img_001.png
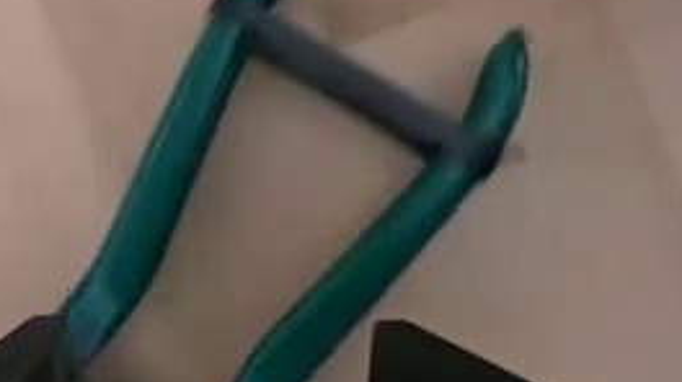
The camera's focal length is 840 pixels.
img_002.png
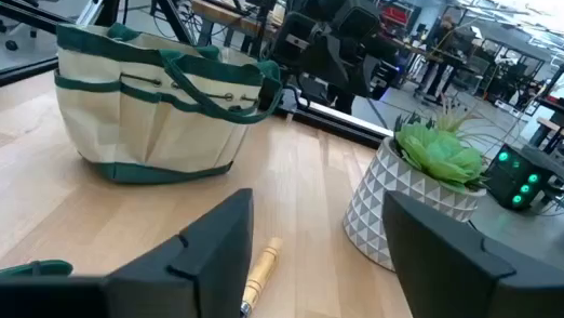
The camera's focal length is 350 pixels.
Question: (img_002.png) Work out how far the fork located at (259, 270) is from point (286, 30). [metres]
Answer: 0.297

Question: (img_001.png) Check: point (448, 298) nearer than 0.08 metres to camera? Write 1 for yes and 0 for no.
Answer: 0

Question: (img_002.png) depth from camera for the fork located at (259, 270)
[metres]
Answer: 0.326

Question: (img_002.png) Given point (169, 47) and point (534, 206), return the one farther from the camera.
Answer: point (534, 206)

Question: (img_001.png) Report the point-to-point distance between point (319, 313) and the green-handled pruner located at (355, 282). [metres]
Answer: 0.008

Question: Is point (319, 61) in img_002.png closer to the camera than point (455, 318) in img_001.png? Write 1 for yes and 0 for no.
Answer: 0

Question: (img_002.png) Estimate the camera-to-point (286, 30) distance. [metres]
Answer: 0.451

